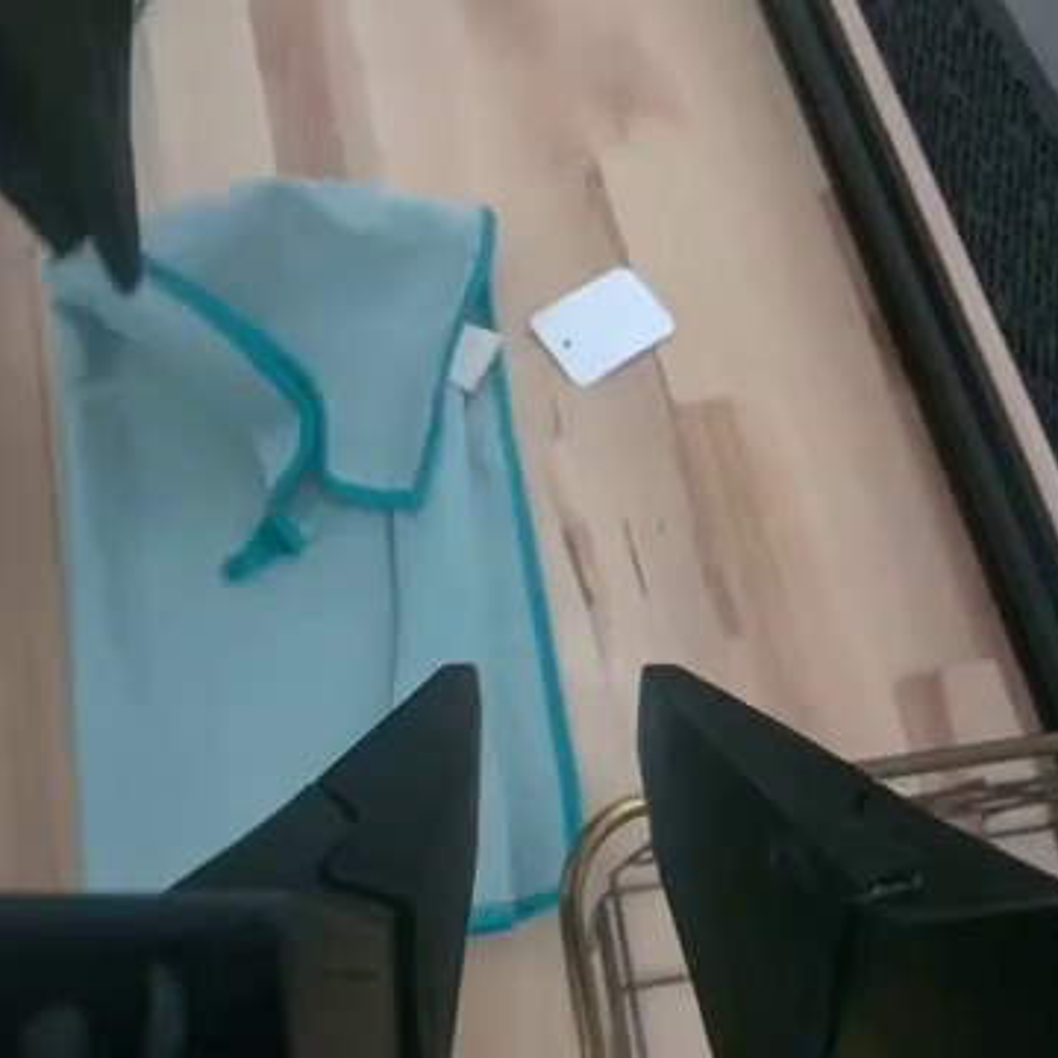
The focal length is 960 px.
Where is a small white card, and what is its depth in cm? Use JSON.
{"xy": [603, 327], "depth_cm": 37.1}
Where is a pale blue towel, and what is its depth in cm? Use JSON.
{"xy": [321, 592], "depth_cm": 33.2}
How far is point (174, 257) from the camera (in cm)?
37.0
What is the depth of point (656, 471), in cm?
35.4
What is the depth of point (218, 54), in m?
0.402
